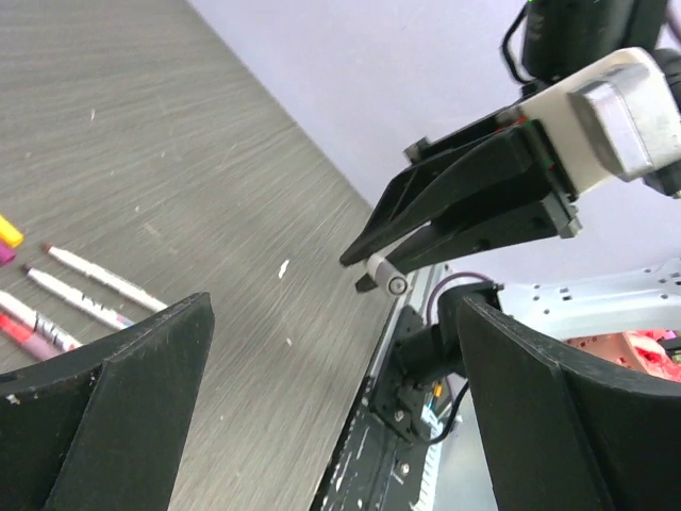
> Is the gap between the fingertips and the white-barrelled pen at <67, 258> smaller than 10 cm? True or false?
false
